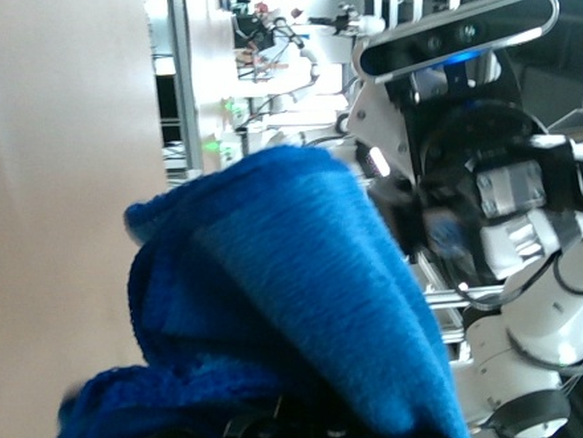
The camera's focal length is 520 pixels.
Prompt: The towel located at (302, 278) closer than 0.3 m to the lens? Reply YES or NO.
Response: YES.

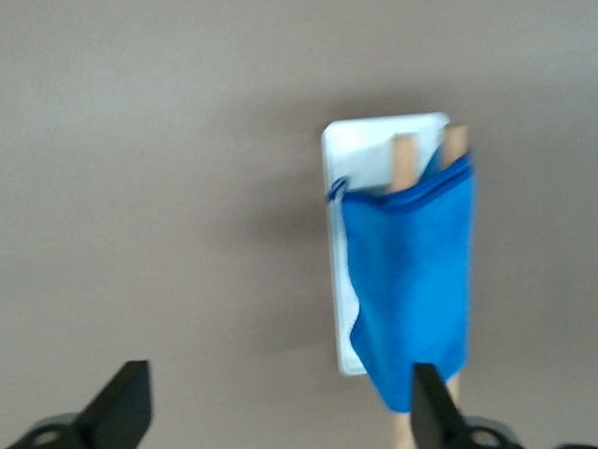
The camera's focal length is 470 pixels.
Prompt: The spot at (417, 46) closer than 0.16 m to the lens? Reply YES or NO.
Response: NO.

